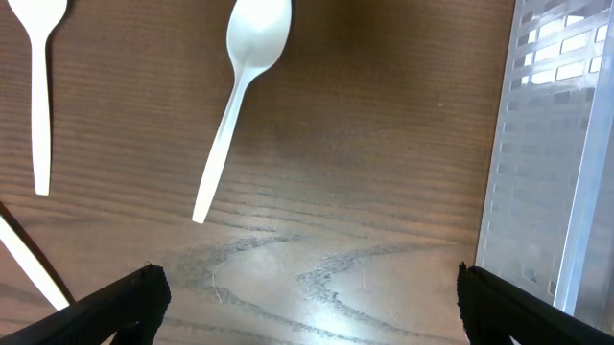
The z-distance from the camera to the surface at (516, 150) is 7.6 inches.
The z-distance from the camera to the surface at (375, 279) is 9.0 inches.
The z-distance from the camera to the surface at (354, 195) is 8.6 inches.
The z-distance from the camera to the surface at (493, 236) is 8.2 inches.
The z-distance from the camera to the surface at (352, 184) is 8.6 inches.
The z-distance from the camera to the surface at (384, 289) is 9.0 inches.
